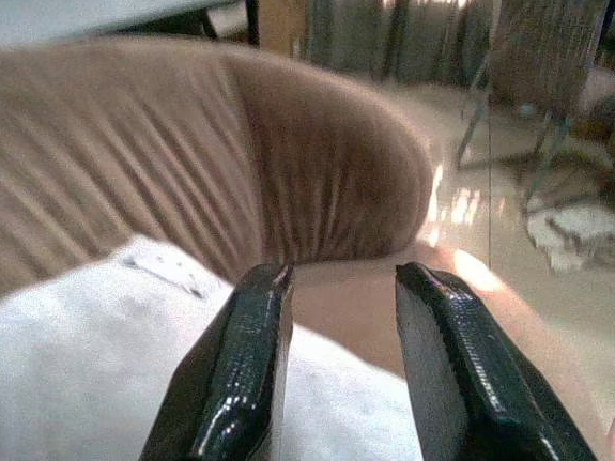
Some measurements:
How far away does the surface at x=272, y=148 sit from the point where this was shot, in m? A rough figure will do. 0.63
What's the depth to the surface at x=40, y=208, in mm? 386
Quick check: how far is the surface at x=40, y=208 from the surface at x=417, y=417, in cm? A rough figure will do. 40
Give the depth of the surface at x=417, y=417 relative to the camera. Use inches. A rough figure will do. 3
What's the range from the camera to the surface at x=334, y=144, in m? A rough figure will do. 0.65
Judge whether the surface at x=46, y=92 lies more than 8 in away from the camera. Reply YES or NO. YES
